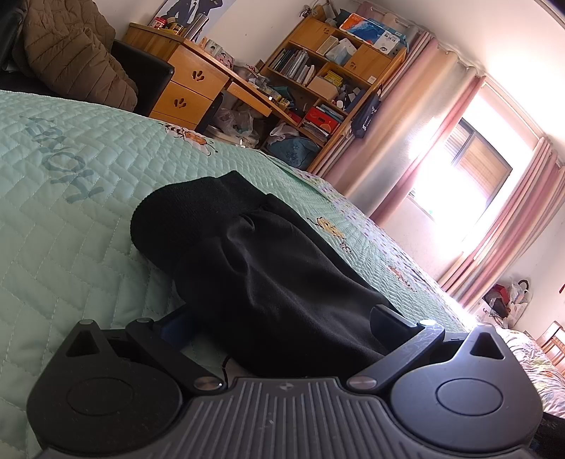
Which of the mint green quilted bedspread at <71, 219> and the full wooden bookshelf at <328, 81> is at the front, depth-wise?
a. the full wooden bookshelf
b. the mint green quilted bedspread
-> b. the mint green quilted bedspread
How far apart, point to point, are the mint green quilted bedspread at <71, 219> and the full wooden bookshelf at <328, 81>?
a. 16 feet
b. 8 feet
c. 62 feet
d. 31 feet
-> b. 8 feet
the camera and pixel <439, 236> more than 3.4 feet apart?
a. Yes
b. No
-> a. Yes
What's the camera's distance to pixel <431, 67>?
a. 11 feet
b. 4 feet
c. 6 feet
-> c. 6 feet
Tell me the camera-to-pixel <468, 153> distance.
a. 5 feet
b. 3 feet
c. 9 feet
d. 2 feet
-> c. 9 feet
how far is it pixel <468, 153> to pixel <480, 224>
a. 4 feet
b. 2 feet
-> a. 4 feet
